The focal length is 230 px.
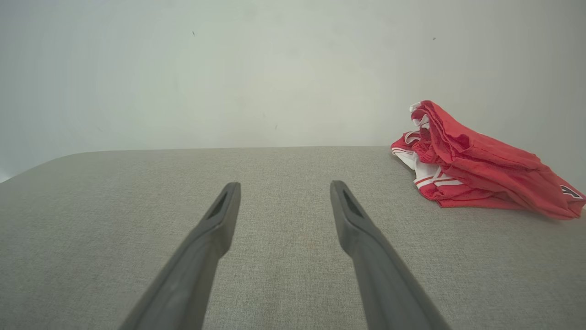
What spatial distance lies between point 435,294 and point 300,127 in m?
0.524

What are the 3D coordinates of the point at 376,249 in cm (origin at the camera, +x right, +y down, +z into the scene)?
(2.8, 2.3, 7.7)

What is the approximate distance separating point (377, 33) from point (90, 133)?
0.908 metres

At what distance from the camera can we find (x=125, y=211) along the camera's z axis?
11.52 inches

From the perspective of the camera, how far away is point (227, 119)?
25.52 inches

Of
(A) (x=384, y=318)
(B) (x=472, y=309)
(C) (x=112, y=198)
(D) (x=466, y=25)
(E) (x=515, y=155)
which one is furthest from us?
(D) (x=466, y=25)

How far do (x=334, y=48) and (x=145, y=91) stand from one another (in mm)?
538

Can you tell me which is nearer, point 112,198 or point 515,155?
point 515,155

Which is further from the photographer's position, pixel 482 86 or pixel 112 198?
pixel 482 86

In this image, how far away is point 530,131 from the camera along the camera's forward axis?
56.9cm

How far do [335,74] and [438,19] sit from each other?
0.820 ft

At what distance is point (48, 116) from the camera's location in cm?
70.8

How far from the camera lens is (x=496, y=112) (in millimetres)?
561

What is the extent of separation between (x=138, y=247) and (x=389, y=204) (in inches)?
11.72

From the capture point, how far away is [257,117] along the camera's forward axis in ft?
2.083

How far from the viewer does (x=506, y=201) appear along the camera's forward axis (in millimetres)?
268

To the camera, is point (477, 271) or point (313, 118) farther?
point (313, 118)

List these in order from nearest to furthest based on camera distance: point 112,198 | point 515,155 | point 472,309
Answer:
point 472,309
point 515,155
point 112,198

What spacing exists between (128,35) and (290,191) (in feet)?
2.106

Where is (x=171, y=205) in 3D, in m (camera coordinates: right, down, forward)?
(-0.164, 0.031, 0.298)

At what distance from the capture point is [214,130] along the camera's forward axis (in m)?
0.667

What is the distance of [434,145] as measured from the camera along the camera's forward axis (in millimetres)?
297

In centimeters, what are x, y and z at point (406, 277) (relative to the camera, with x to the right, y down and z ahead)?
(3.3, 2.8, 6.6)
